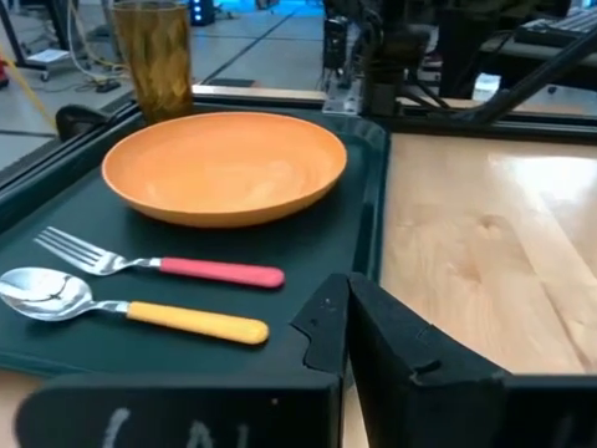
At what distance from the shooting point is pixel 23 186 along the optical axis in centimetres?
39.3

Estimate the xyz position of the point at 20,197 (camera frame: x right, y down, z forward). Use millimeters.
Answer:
(-262, -25, 385)

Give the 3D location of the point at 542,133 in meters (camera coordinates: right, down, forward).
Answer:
(0.331, -0.122, 0.534)

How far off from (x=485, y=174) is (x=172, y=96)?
0.391 meters

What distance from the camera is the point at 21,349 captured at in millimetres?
258

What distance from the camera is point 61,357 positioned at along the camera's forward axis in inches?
9.93

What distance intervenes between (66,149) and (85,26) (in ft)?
13.627

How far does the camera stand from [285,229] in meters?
0.369

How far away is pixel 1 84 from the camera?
3431mm

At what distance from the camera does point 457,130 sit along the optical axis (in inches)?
21.73

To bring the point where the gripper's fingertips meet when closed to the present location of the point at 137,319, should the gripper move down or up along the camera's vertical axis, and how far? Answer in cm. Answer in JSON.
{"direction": "down", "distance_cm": 4.4}

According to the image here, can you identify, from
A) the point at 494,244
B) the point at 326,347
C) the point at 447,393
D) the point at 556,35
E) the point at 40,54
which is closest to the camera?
the point at 447,393

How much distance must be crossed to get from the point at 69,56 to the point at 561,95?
417.2cm

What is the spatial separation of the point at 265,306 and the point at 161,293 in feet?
0.264

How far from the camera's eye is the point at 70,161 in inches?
17.43

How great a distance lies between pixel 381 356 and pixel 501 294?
10.39 inches

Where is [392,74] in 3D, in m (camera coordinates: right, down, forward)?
(0.124, -0.197, 0.529)

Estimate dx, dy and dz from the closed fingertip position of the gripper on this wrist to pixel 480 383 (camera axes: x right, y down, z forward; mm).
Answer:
(4, -5, -72)

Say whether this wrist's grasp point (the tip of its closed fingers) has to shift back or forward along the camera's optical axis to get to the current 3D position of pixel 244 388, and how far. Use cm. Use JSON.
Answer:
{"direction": "back", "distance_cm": 7.4}

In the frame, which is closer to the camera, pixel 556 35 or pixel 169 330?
pixel 169 330

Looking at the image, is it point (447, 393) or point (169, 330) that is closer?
point (447, 393)

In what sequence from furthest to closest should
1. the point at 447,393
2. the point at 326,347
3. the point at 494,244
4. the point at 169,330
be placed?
the point at 494,244 → the point at 169,330 → the point at 326,347 → the point at 447,393

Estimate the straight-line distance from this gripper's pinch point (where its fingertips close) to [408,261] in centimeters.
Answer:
23.3

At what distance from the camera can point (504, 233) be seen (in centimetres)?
36.1

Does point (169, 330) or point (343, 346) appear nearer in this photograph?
point (343, 346)

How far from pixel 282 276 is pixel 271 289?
0.013m

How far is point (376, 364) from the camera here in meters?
0.075
